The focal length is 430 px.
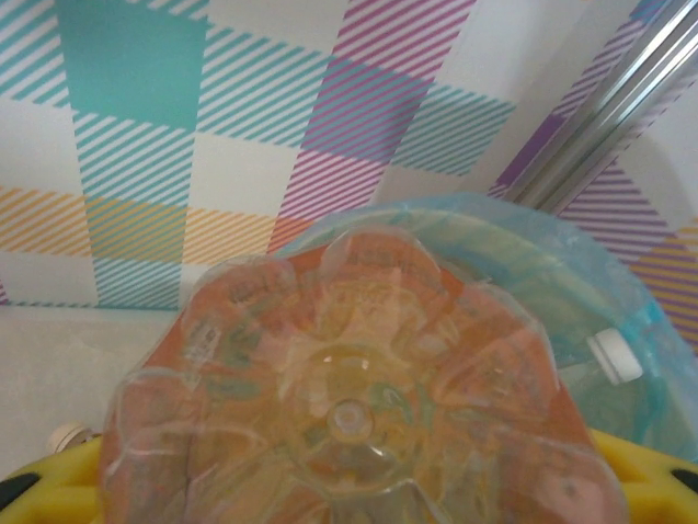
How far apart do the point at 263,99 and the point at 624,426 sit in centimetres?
34.7

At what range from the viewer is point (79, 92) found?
302mm

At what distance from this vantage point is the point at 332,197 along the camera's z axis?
432mm

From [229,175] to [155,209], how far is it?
8.1 cm

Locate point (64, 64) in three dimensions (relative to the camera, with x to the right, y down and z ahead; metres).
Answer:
(-0.191, -0.133, 0.284)

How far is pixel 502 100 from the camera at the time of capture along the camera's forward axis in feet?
1.226

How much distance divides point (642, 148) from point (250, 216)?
0.363 m

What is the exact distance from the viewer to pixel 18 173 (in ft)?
1.130

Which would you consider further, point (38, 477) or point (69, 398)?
point (69, 398)

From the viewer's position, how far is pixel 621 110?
0.372m

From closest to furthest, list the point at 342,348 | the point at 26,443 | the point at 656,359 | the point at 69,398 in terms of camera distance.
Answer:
the point at 342,348, the point at 656,359, the point at 26,443, the point at 69,398

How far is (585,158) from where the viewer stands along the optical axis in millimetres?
408

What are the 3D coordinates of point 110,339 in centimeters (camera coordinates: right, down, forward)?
(-26.4, 8.5, 46.9)

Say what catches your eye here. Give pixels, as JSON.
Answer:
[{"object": "orange bottle", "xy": [350, 416]}, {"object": "bin", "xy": [569, 273]}]

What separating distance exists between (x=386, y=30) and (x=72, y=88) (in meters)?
0.225

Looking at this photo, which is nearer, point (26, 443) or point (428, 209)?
point (428, 209)

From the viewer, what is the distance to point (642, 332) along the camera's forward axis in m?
0.283

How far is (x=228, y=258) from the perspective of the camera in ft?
1.564
